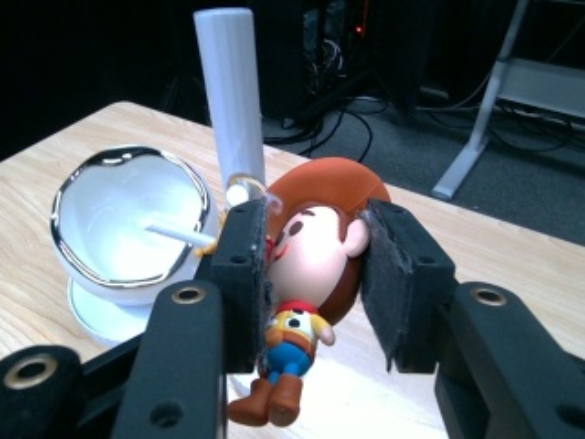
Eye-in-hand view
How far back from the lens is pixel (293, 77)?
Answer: That's 151.7 centimetres.
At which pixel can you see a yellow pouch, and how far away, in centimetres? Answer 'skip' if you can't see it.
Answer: skip
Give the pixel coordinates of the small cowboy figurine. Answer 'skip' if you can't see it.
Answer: (311, 275)
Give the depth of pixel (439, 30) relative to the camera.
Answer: Around 184.8 centimetres.
